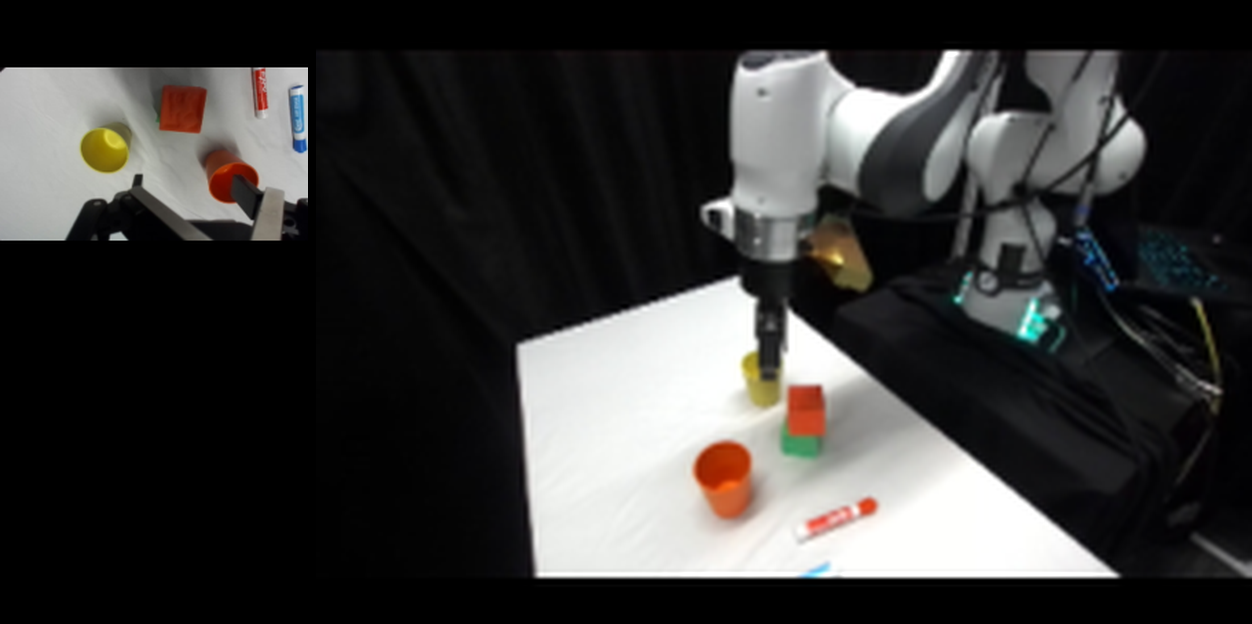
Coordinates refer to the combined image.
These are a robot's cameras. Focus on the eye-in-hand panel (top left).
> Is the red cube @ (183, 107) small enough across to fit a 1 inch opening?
nope
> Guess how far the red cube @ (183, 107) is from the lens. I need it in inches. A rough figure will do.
~8 inches
